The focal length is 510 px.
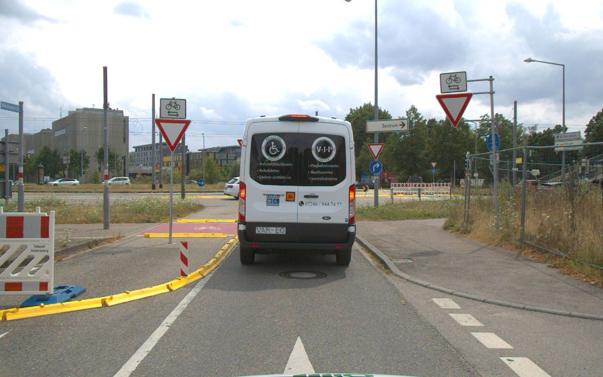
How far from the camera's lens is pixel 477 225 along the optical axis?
12656 millimetres

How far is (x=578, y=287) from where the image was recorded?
698 cm

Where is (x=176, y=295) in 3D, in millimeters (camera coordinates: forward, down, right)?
(6620, 1374, -1702)

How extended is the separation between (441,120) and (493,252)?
73026 millimetres

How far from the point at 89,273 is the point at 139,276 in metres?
0.86

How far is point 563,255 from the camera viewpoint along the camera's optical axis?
28.2ft

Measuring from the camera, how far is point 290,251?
9.00 m

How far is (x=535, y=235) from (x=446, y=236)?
9.48 feet

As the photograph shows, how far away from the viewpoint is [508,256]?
904 cm

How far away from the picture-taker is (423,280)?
25.3 ft

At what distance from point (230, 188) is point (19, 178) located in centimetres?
1878

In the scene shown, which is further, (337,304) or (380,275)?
(380,275)

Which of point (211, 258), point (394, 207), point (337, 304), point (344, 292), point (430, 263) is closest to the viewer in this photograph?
point (337, 304)

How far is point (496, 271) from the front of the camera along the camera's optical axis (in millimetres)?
8086

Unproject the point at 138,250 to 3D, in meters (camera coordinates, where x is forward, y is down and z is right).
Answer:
(10.67, 1.30, -3.54)

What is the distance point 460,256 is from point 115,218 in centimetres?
1243

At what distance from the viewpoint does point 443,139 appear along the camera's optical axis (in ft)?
256

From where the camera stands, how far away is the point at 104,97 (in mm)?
14891

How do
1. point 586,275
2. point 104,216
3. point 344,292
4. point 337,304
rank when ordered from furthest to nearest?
point 104,216
point 586,275
point 344,292
point 337,304

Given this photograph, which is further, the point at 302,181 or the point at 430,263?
the point at 430,263

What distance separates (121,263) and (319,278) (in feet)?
12.2

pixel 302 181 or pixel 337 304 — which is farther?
pixel 302 181

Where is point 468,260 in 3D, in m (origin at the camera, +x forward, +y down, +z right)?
(8.94, 1.27, 2.86)
